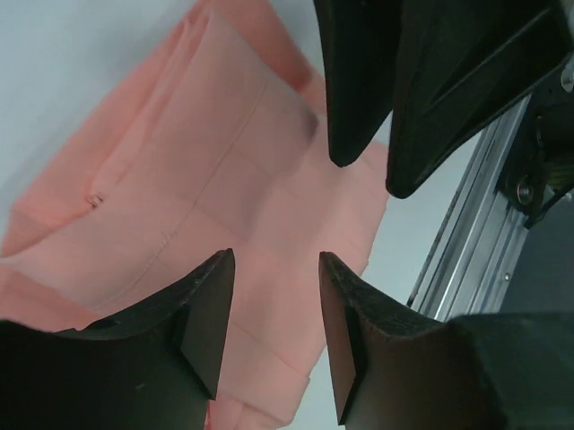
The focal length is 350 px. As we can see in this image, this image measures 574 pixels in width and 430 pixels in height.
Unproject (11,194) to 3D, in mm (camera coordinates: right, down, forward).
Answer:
(-148, -13, 184)

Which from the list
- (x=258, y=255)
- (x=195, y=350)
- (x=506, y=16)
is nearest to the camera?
(x=195, y=350)

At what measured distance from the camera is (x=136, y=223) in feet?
0.62

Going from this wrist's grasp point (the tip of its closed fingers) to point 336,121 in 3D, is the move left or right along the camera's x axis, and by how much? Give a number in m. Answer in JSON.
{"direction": "right", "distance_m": 0.028}

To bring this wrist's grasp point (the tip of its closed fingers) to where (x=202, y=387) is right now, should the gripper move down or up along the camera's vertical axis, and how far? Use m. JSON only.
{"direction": "down", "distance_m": 0.031}

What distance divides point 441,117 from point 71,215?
0.18 metres

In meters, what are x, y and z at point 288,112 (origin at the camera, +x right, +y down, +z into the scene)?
(-0.001, -0.071, 0.230)

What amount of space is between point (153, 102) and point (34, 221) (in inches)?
3.44

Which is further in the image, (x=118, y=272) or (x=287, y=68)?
(x=287, y=68)

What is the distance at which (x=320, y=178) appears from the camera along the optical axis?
24.2cm

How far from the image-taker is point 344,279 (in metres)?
0.11

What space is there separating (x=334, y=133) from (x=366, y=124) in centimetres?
1.9

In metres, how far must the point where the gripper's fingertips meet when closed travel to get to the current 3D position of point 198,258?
0.07

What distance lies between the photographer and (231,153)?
212mm

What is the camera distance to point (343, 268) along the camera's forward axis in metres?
0.12

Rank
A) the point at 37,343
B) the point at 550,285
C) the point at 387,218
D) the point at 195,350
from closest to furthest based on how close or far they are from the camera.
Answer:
the point at 37,343
the point at 195,350
the point at 387,218
the point at 550,285

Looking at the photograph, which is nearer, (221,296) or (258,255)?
(221,296)

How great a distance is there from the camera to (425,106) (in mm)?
127

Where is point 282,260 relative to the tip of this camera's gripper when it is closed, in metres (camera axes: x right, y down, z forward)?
(0.001, 0.010, 0.079)

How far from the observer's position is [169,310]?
0.277ft

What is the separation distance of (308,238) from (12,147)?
0.18 m

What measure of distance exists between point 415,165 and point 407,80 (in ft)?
0.11

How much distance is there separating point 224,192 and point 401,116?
0.12 metres

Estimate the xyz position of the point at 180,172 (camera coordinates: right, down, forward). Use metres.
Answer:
(-0.062, -0.027, 0.199)

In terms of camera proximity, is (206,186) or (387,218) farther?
(387,218)

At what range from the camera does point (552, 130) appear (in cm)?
39.4

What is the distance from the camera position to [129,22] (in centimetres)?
21.0
